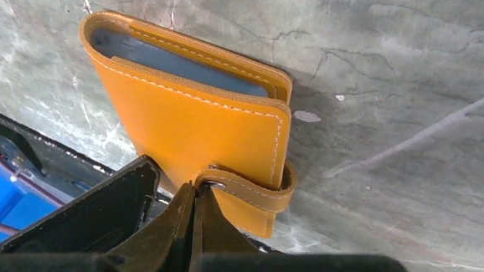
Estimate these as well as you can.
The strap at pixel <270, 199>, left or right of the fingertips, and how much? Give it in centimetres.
right: 3

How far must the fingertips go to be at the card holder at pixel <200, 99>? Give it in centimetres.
5

